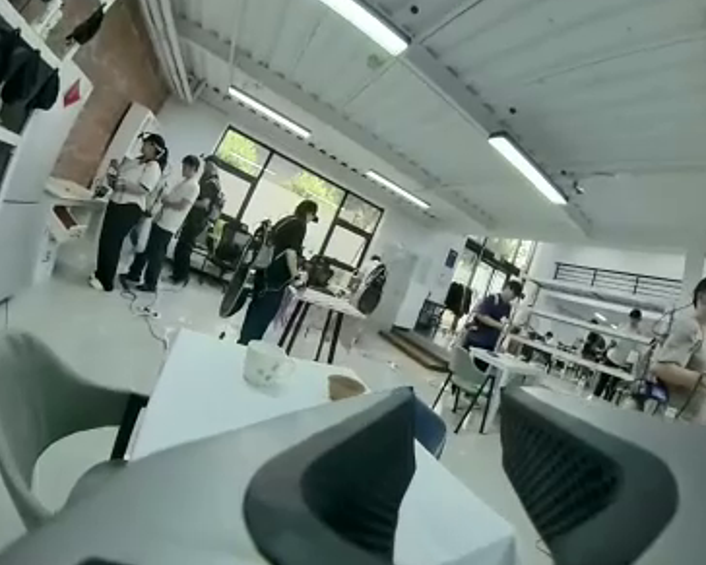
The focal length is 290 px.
Which sits closer to the camera, the surface at [241, 51] or the surface at [355, 6], in this frame? the surface at [355, 6]
Estimate the true distance between the surface at [416, 59] and the surface at [429, 313]. 4.13 m
How far from the camera would you say the surface at [272, 389] is? 0.78 m
The surface at [328, 245]: less than 10 m from camera? yes
